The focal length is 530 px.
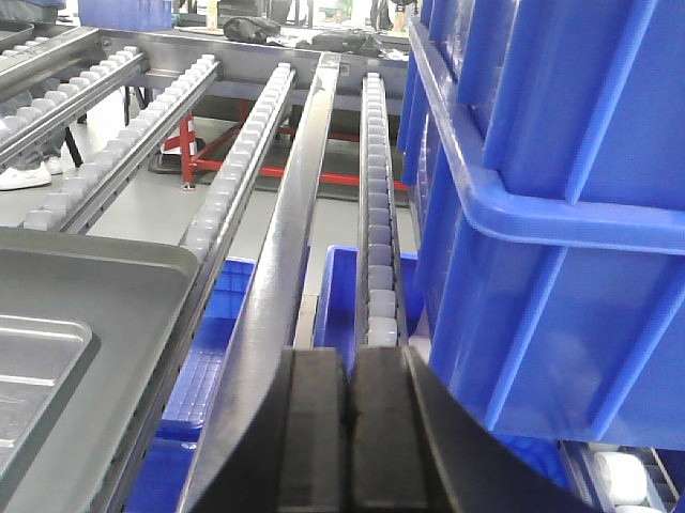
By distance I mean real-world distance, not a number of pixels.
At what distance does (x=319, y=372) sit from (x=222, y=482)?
0.031 m

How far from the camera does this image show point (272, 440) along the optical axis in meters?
0.080

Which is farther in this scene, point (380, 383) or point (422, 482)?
point (380, 383)

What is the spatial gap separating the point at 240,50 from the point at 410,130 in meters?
0.523

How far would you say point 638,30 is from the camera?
20.1 centimetres

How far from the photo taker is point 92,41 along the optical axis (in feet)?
3.390

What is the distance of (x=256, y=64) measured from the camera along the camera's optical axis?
41.55 inches

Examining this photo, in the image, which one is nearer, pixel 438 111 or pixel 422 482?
pixel 422 482

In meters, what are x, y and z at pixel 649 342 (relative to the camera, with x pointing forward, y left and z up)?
(0.268, -0.155, -0.053)

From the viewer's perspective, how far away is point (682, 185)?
0.236 m

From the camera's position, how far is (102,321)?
1.231ft

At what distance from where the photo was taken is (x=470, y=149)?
0.288 meters

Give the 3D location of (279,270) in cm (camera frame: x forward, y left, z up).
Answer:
(40.1, 4.8, -2.5)

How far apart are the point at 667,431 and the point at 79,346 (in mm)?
371

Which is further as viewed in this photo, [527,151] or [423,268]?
[423,268]

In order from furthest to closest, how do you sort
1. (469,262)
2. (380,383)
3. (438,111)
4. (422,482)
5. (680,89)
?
1. (438,111)
2. (469,262)
3. (680,89)
4. (380,383)
5. (422,482)

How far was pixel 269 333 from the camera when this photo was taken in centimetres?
33.6

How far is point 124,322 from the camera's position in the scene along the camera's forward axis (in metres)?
0.376

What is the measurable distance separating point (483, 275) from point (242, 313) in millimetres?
166

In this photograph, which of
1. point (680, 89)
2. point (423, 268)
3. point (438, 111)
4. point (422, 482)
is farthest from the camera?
point (423, 268)

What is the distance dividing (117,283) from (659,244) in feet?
1.189

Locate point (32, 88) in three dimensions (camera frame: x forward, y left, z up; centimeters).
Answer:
(85.9, 50.3, 24.4)
